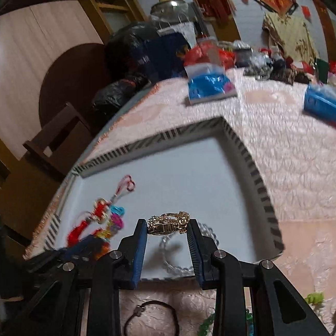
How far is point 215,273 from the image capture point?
63mm

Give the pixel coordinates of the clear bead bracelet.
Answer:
(178,258)

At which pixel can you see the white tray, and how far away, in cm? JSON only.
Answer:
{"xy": [188, 165], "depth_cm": 24.6}

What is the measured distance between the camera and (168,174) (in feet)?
0.82

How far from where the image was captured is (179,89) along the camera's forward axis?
1.831 feet

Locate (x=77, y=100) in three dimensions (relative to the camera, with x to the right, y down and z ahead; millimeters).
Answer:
(-628, -494, 921)

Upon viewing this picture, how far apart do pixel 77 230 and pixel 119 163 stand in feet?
0.51

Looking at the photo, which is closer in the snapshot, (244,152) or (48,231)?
(244,152)

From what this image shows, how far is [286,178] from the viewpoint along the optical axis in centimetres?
16.9

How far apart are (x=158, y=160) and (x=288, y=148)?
0.741 ft

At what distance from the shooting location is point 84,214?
0.833 feet

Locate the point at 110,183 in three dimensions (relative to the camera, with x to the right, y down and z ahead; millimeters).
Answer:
(-108, 27, 287)

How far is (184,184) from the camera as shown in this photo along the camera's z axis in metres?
0.22

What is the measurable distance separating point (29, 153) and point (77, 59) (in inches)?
33.31

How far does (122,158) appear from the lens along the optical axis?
1.007ft

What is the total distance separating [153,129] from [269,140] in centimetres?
26.4

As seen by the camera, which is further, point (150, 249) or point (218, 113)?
point (218, 113)

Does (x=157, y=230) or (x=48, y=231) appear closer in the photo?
(x=157, y=230)

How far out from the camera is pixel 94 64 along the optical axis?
101.3 centimetres

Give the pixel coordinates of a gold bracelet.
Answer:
(168, 224)
